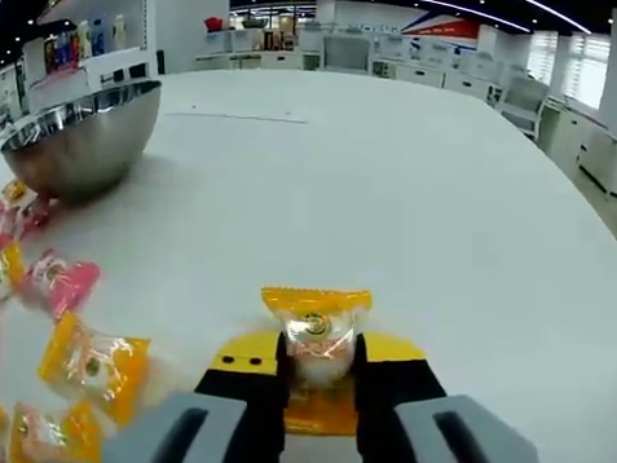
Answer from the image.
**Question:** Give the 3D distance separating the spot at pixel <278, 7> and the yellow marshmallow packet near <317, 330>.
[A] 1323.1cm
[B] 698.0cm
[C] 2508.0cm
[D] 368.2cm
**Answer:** B

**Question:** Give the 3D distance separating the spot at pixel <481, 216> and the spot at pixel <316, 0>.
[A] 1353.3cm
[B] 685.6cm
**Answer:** B

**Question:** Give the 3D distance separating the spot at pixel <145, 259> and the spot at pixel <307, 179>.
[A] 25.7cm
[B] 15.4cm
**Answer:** B

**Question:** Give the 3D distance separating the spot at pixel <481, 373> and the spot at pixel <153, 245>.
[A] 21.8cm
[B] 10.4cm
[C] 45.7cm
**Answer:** A

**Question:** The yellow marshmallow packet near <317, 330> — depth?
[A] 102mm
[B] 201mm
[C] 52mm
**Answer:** A

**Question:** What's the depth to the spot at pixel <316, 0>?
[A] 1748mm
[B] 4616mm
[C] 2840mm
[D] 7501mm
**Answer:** B

